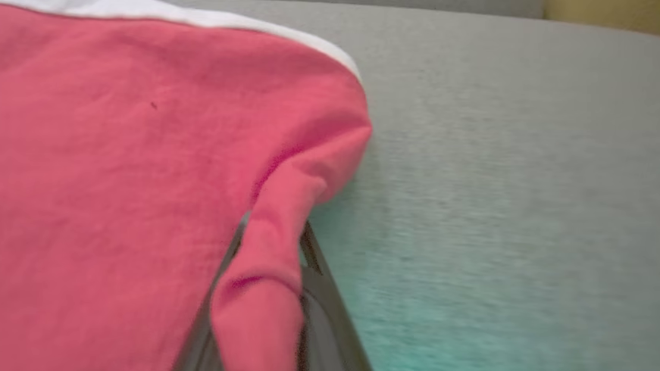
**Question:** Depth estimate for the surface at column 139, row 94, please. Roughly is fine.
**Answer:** The surface at column 139, row 94 sits about 12 centimetres away.

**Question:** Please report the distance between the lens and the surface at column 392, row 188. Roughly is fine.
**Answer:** About 14 centimetres from the camera.

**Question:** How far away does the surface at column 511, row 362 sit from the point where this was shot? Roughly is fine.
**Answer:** About 11 centimetres from the camera.

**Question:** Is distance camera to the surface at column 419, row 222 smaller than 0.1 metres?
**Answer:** no

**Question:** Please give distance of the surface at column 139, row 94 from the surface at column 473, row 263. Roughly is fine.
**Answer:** 12 centimetres or so.

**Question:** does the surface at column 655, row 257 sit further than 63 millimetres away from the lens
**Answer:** yes

